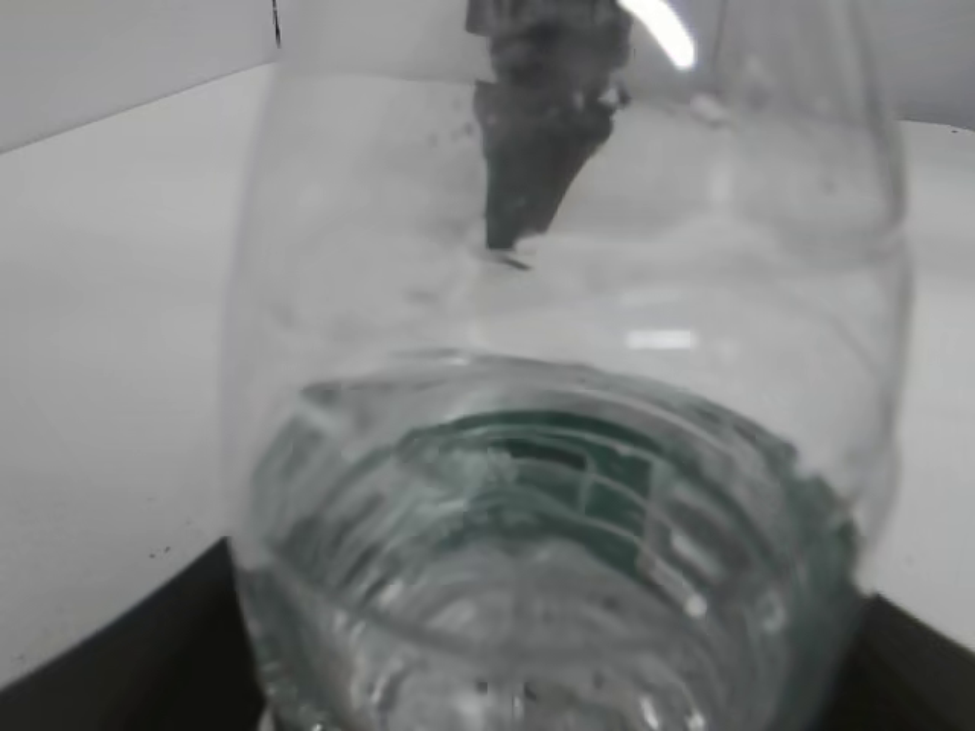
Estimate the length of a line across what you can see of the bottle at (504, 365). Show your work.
True size ≈ 24.6 cm
Edges: (226, 365), (902, 365)
Apparent size = 902 − 226 = 676 px
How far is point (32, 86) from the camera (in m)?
0.448
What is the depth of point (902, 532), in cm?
20.8
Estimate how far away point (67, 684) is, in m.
0.071
